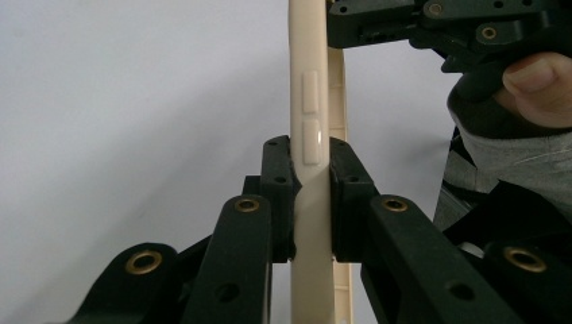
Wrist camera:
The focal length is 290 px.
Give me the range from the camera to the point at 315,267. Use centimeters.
9 cm
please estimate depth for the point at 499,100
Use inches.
8 in
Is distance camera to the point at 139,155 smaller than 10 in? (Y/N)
Y
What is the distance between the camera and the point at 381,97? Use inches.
14 in
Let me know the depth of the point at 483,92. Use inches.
8 in
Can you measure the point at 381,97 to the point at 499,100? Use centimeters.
16 cm
